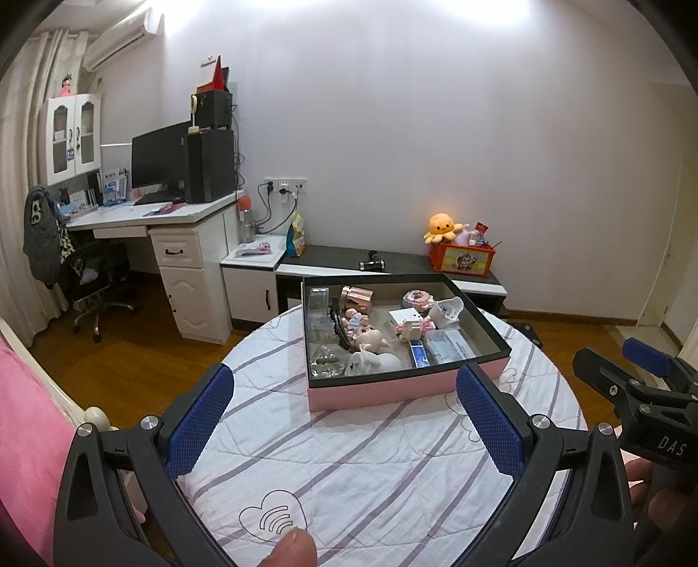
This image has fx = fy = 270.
Prompt: Roughly how far is the spot at [168, 173] from the spot at [350, 66] in the actual scene? No need to be exact.
Response: 1.2 m

Prompt: How far off is the spot at [463, 253] from whoever took this picture? No need to be exact.
Response: 1.3 m

Prompt: From the camera, how far is the spot at [133, 198]? No need to be exact.
Response: 1.5 m

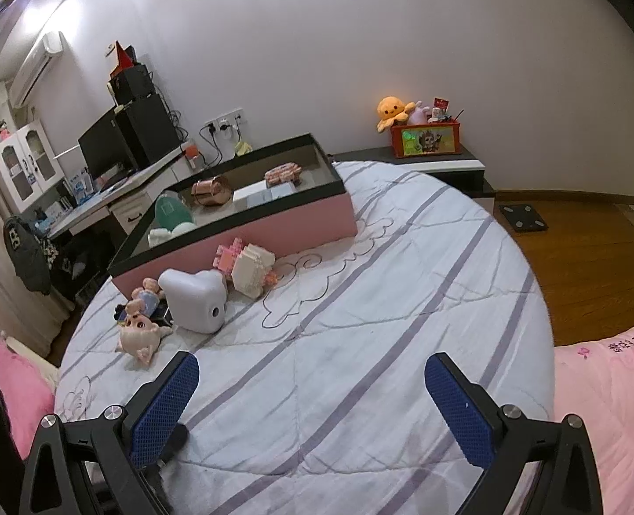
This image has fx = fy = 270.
Prompt: Roughly how far is the spot at [526, 347] from the spot at [461, 251] in the actual scene? No need to be exact.
Response: 0.1 m

Prompt: How far off is the spot at [461, 251] from whoever took this picture? No need to be exact.
Response: 0.2 m

Prompt: From the camera, how far is the spot at [499, 158]? No need to be exact.
Response: 1.2 m

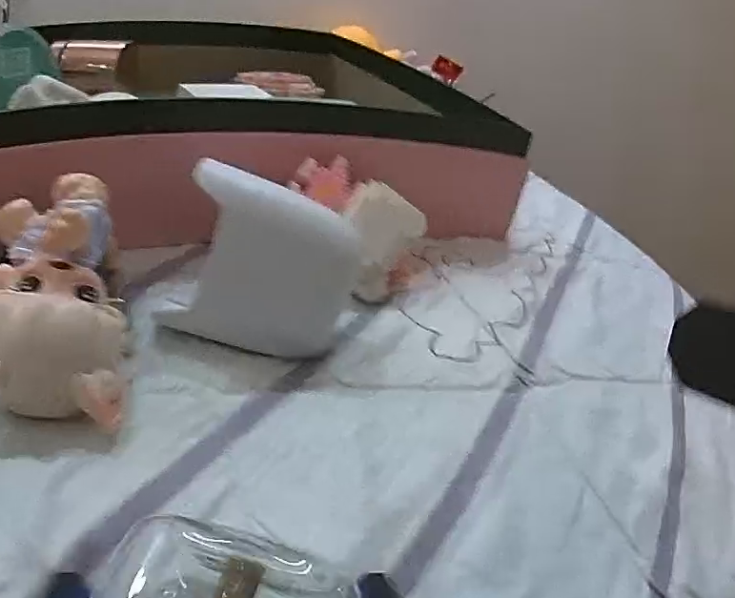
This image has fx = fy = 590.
Prompt: How far off is the spot at [258, 326] from whoever took this picture? No need to be exact.
Response: 0.2 m

Prompt: From the camera, how far is the spot at [268, 3]? No need to be exact.
Response: 1.3 m

